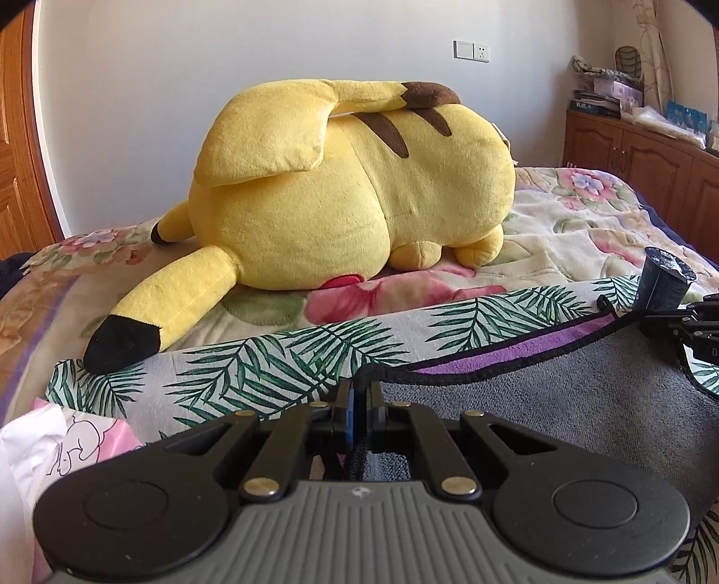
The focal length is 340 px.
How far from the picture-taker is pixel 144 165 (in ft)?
3.283

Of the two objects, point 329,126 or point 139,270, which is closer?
point 329,126

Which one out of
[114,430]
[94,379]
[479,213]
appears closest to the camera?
[114,430]

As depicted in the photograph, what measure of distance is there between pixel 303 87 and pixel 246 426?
0.986 feet

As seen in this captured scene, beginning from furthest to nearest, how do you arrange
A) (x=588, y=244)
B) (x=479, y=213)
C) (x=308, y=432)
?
(x=588, y=244) > (x=479, y=213) > (x=308, y=432)

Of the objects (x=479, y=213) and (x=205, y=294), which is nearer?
(x=205, y=294)

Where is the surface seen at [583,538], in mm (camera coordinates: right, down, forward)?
(38, 39, 38)

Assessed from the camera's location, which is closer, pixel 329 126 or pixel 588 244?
pixel 329 126

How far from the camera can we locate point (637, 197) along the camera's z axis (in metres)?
0.591

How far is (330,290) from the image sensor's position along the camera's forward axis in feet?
1.030

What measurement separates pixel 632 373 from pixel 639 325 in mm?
64

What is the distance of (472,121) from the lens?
311 mm

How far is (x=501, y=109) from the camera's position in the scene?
3.795ft

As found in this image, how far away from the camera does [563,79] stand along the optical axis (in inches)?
42.25

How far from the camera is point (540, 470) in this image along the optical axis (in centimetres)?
6.0

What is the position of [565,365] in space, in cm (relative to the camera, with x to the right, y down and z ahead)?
(13.4, 3.6, 19.0)

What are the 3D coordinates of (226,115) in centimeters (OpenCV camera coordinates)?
(-11.7, -16.8, 23.4)

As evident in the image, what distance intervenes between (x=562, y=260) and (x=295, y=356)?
0.353 m

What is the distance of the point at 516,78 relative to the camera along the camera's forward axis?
1070mm

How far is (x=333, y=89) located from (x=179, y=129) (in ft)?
3.464

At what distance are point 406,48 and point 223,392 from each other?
131.4 centimetres

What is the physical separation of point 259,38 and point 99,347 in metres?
1.192

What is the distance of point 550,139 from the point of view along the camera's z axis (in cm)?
125.9
